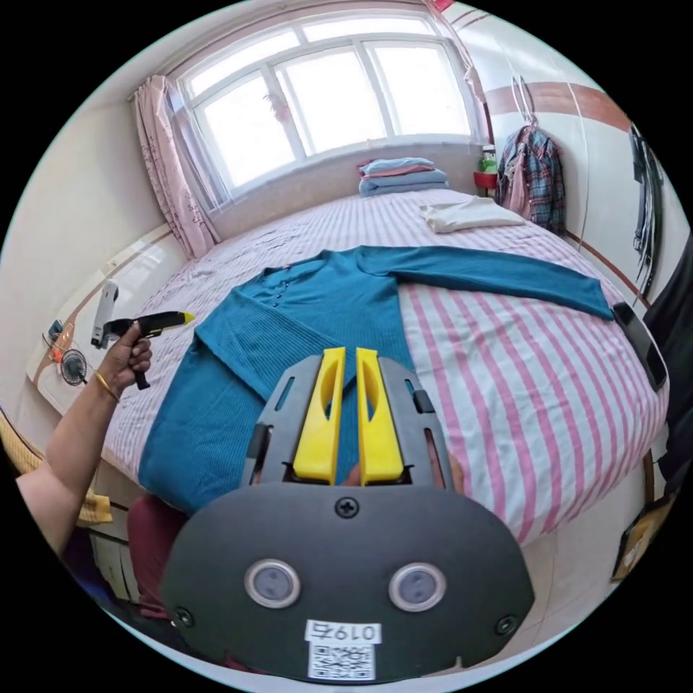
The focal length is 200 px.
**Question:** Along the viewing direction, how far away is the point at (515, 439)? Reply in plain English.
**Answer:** Looking through the camera, the point at (515, 439) is about 9.2 inches away.

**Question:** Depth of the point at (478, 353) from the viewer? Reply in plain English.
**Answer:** In this image, the depth of the point at (478, 353) is roughly 14.0 inches.

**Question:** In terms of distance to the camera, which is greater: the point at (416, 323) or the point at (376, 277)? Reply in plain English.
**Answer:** Of the point at (416, 323) and the point at (376, 277), the one with the larger depth is the point at (376, 277).

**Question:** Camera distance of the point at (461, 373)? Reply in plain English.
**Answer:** The camera is separated from the point at (461, 373) by 13.5 inches.

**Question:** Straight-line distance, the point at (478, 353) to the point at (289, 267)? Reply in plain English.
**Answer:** Measured point to point, the point at (478, 353) and the point at (289, 267) are 33.0 inches apart.

